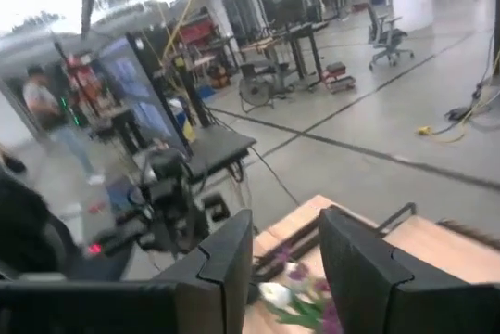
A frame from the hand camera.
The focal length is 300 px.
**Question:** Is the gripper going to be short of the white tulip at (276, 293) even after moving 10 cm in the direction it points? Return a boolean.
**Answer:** True

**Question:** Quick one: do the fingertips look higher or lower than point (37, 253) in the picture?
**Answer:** Higher

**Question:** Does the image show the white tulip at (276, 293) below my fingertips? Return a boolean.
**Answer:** True

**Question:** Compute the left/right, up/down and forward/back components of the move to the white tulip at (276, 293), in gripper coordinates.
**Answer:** Right: 1.5 cm / down: 25.9 cm / forward: 23.9 cm

